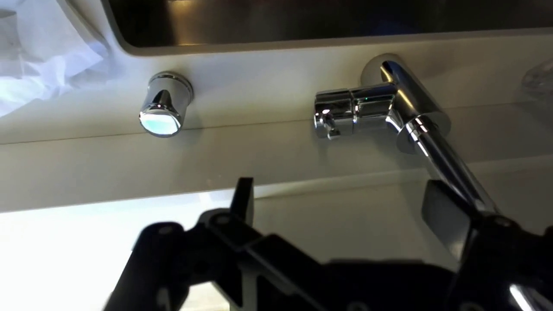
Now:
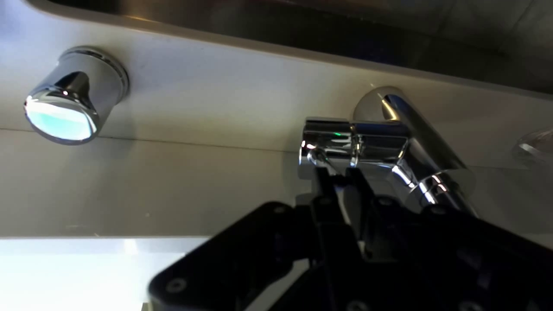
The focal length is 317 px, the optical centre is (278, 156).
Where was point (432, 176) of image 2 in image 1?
[415, 119]
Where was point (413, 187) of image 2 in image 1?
[399, 130]
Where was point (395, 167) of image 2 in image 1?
[387, 117]
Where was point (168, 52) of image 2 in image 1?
[214, 64]
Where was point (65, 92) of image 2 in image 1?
[158, 105]
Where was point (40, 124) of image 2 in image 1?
[148, 127]
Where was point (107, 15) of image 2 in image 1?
[171, 48]
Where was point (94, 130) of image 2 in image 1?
[179, 126]
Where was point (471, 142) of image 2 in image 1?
[476, 84]
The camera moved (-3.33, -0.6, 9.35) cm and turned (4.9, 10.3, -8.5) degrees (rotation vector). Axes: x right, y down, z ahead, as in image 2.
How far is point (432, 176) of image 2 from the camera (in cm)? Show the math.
Match in image 1: (415, 119)
Lens distortion: small
Without the rotation = (415, 119) rotated by (-4.9, -10.3, 8.5) degrees = (353, 163)
Shift in x = 353 − 432 = -79 px
Pixels from centre = 353 − 278 = 75 px
Depth = (focal length × move right − pixels from centre × move ahead) / shift = (317 × (-3.33) − 75 × 9.35) / (-79) = (-1055.61 − 701.25) / (-79) = -1756.86 / (-79) = 22.2 cm
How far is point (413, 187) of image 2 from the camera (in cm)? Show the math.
Match in image 1: (399, 130)
Lens distortion: small
Without the rotation = (399, 130) rotated by (-4.9, -10.3, 8.5) degrees = (338, 171)
Shift in x = 338 − 413 = -75 px
Pixels from centre = 338 − 278 = 60 px
Depth = (focal length × move right − pixels from centre × move ahead) / shift = (317 × (-3.33) − 60 × 9.35) / (-75) = (-1055.61 − 561) / (-75) = -1616.61 / (-75) = 21.6 cm
